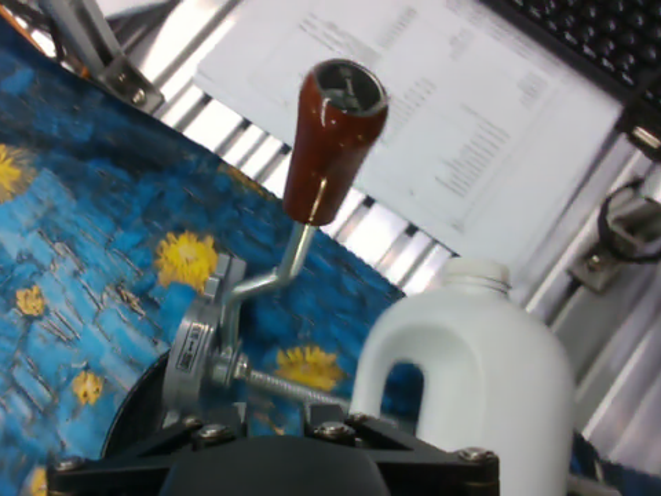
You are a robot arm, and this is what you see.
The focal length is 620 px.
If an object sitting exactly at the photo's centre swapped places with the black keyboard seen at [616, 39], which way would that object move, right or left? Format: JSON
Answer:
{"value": "right"}
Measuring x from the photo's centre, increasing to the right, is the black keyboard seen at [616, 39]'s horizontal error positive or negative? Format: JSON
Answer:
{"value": "positive"}
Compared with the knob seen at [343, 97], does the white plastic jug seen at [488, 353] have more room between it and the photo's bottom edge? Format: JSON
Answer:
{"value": "no"}
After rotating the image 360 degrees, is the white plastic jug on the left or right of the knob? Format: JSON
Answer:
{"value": "right"}
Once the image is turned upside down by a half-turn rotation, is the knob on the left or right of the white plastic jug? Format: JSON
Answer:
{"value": "right"}
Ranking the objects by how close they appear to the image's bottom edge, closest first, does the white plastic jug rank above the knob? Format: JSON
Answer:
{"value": "yes"}
